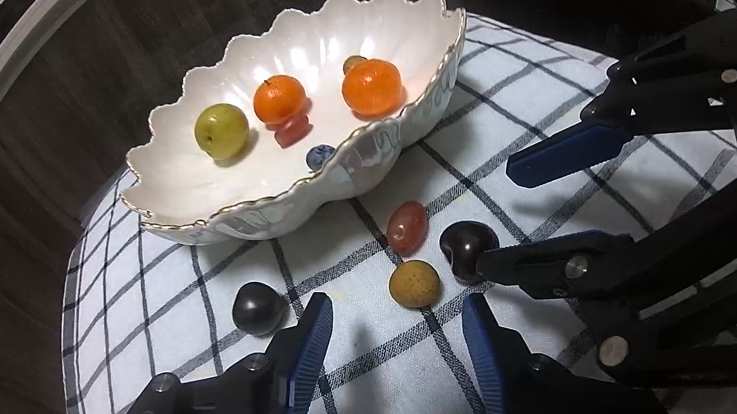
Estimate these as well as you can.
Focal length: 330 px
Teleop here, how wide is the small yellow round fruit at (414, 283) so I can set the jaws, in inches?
Approximately 0.9 in.
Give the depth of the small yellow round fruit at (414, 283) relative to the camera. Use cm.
Roughly 14.2 cm.
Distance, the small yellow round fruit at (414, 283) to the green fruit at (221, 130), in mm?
About 198 mm, straight-line.
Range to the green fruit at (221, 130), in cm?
Estimated at 22.9 cm.
